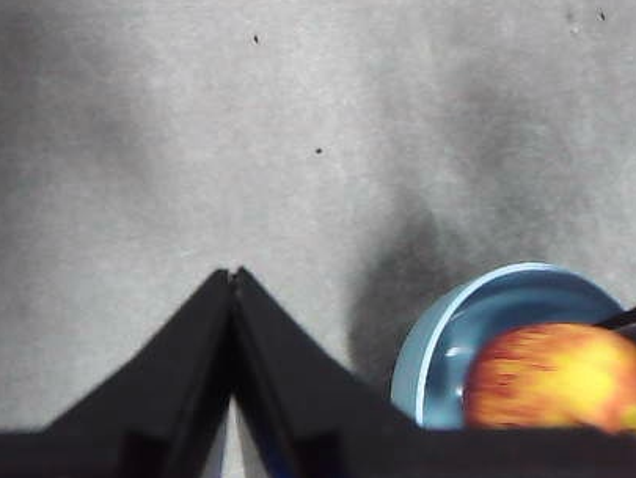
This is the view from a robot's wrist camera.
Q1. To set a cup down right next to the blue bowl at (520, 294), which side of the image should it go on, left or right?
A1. Right

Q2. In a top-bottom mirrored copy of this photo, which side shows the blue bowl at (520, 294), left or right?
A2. Right

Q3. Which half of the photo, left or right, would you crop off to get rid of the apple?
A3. Right

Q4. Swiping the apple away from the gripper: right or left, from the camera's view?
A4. Right

